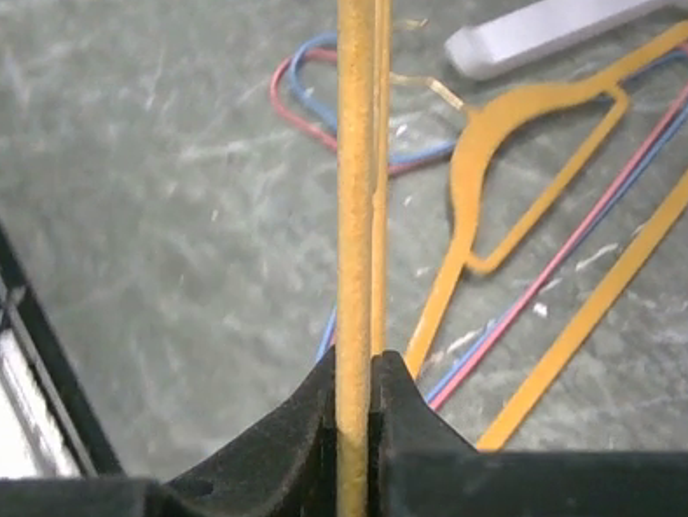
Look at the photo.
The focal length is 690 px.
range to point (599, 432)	38.0 cm
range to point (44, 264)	43.8 cm
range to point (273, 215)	43.5 cm
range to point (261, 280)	42.3 cm
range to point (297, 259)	42.5 cm
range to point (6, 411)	41.1 cm
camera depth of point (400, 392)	11.1 cm
